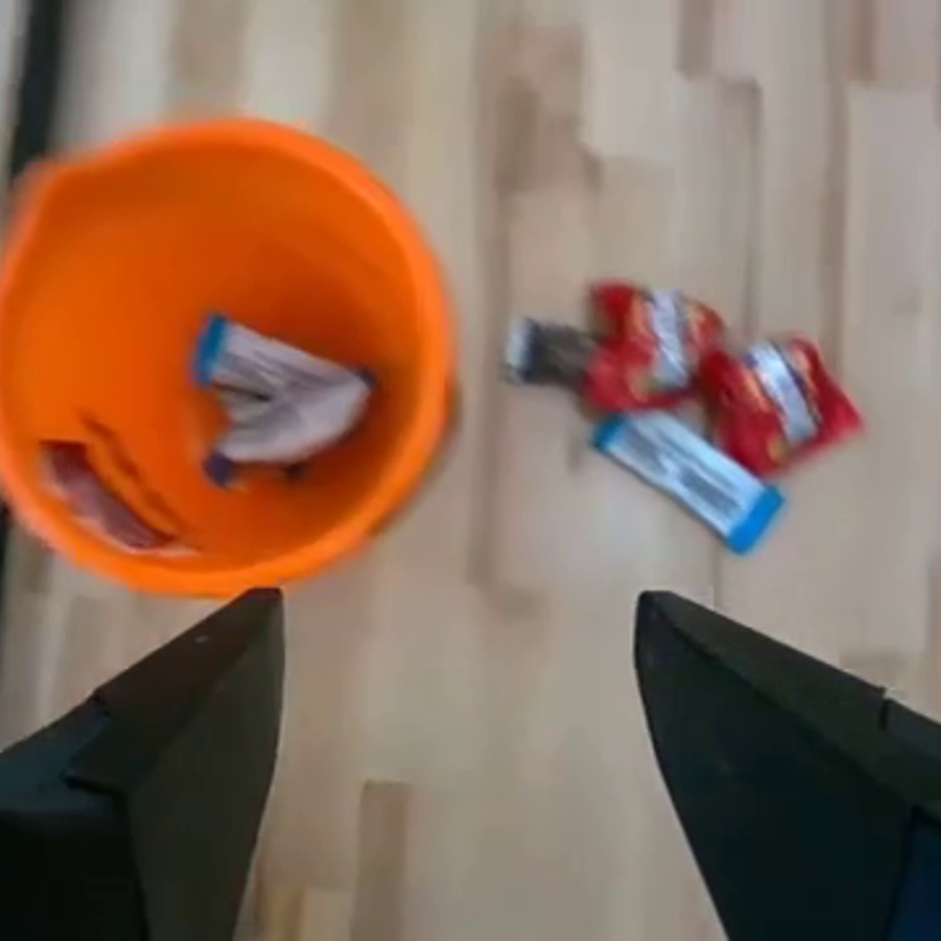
- Sideways, where's the orange bucket located at 226,218 compared to the fingertips? [inches] Use signs: + is right.
= -2.9
